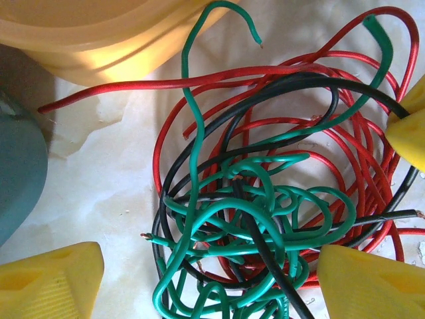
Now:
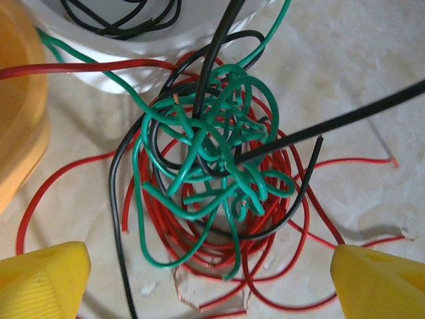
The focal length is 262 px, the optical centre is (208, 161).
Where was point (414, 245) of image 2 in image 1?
out of view
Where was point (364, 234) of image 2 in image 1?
out of view
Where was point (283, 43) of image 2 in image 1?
out of view
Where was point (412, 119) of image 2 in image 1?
out of view
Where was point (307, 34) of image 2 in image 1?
out of view
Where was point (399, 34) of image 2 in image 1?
out of view
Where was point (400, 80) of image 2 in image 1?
out of view
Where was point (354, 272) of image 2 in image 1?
on the gripper
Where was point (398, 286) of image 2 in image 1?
on the gripper
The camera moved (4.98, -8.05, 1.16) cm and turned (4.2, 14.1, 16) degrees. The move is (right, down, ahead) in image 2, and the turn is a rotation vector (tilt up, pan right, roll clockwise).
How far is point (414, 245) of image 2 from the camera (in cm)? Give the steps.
Match in image 1: out of view, so can't triangulate
Depth by eye ~ 22.0 cm
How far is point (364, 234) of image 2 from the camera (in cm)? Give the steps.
Match in image 1: out of view, so can't triangulate
Depth by eye ~ 20.7 cm
